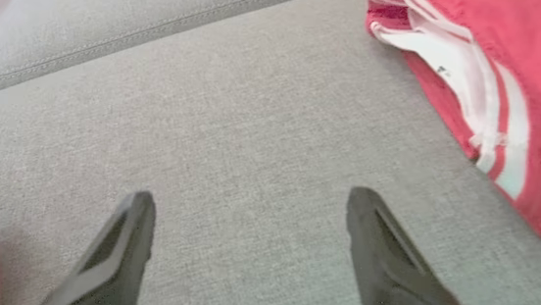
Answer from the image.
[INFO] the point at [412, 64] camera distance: 268 mm
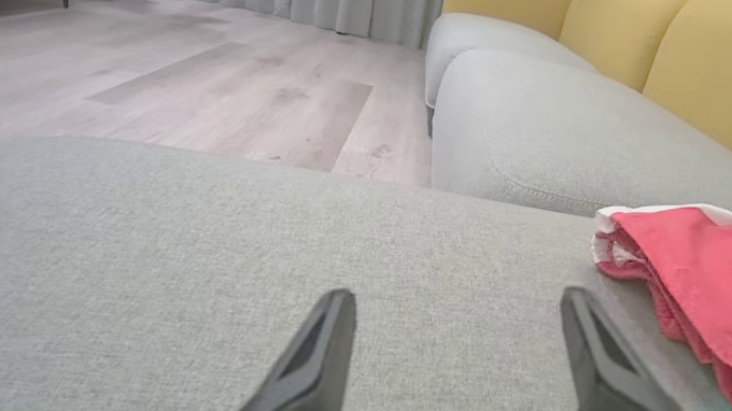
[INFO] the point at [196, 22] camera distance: 3068 mm
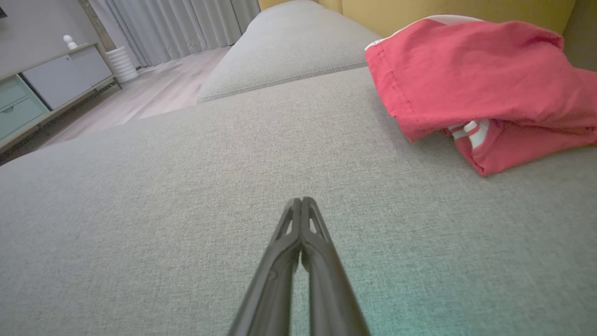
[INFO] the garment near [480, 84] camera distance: 171 mm
